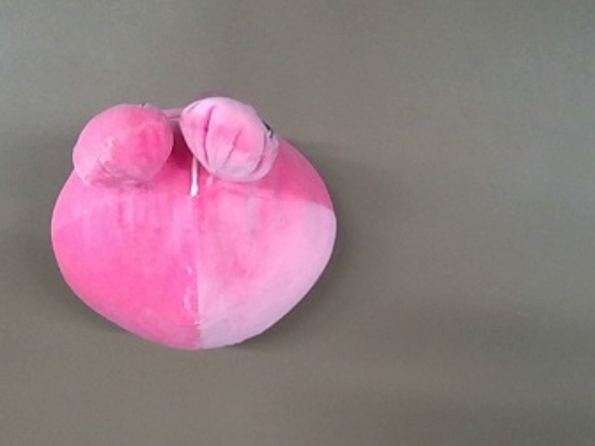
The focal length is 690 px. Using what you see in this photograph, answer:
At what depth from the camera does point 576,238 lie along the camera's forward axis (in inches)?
21.51

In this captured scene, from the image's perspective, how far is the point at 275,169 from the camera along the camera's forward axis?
42.0cm

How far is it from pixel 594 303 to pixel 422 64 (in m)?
0.230

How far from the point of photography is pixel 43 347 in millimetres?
534

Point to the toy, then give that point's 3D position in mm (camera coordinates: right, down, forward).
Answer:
(195, 232), at (-59, 6, 394)

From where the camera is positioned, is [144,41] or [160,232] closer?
[160,232]

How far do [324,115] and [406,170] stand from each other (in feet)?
0.245

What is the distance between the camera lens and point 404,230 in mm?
539

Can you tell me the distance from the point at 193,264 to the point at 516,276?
27.4cm

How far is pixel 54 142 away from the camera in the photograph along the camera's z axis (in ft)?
1.696

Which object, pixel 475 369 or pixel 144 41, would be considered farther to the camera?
pixel 475 369

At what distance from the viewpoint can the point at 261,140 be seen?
36.5 centimetres

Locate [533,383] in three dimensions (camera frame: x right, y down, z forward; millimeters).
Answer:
(188, 129, 558)

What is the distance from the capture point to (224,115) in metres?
0.359

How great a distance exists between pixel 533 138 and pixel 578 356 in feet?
0.579

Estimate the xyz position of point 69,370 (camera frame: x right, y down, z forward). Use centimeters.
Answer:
(-18.5, 12.0, 53.8)

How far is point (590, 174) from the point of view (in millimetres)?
541
